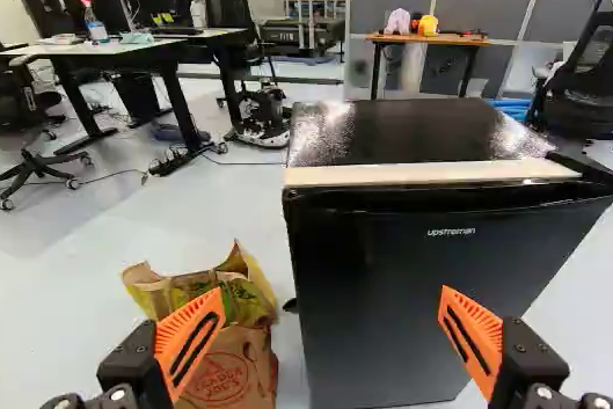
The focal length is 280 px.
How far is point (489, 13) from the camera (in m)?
2.43
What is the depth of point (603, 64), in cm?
132.7
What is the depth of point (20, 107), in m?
1.38
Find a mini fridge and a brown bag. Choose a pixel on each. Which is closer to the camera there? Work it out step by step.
Mini fridge: pixel (411, 197), depth: about 35.6 cm
Brown bag: pixel (231, 386), depth: about 76.4 cm
Comparison: 35.6 < 76.4
Closer: mini fridge
